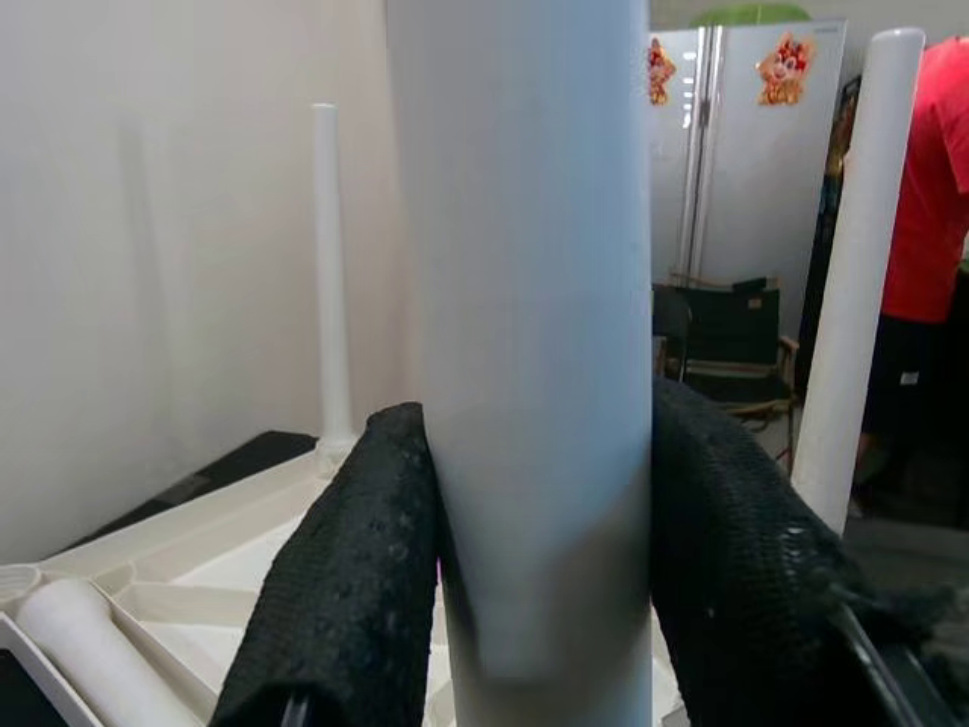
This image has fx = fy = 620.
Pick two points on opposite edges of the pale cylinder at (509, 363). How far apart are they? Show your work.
True size ≈ 2.8 cm
Edges: (419, 365), (648, 361)
Size in the image = sqrt((648 - 419)^2 + (365 - 361)^2) = 229 px
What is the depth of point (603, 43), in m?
0.065
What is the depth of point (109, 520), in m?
0.551
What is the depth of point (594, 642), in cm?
7.8
